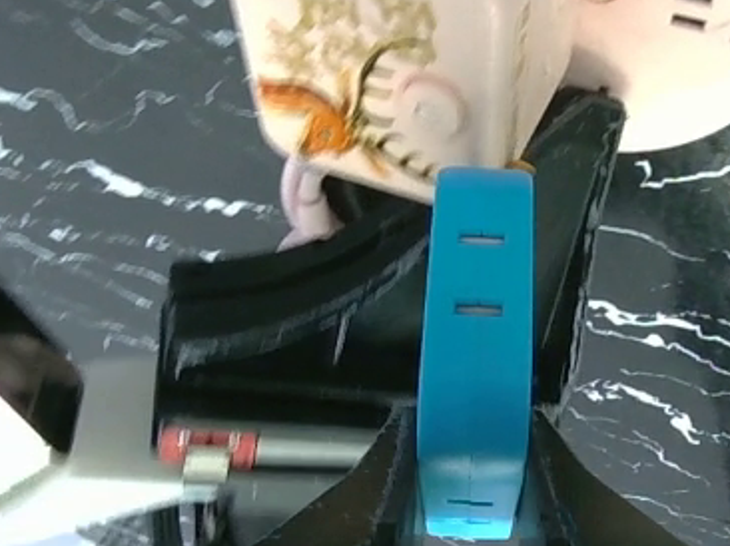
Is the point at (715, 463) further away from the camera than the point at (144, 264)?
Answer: no
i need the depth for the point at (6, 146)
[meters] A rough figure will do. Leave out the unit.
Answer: 0.41
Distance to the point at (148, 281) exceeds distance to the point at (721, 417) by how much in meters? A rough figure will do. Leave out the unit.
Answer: 0.13
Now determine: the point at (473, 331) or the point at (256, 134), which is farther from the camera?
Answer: point at (256, 134)
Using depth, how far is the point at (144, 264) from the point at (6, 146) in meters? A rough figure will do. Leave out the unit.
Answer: 0.08
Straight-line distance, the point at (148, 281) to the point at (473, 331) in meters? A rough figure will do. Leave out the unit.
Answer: 0.35
